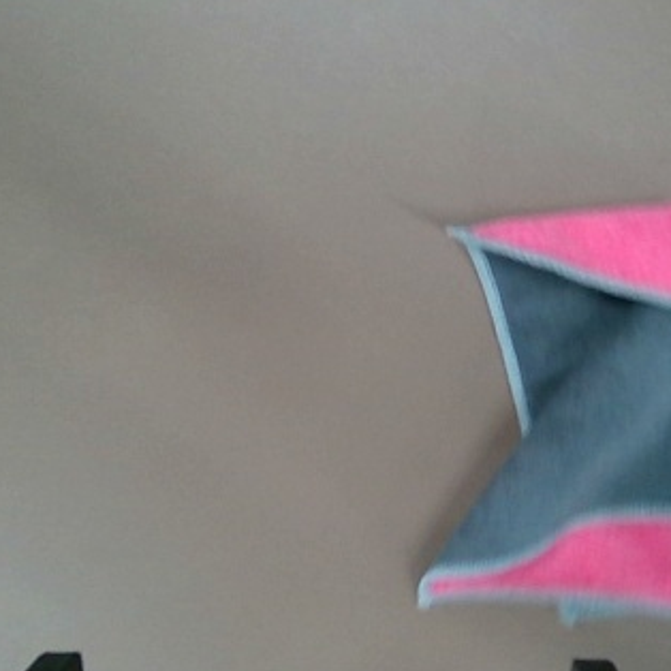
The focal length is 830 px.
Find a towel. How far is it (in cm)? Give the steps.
Position in the image: (667, 389)
Edge pixels: (615, 613), (652, 205)
Size in pixels = √((652 − 615)² + (613 − 205)²) = 410 px
Physical size ≈ 19.7 cm
Depth = focal length × physical size / size in pixels = 830 × 19.7 / 410 = 39.9 cm
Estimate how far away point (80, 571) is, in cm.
47.7
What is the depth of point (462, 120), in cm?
37.4
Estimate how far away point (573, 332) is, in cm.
38.3
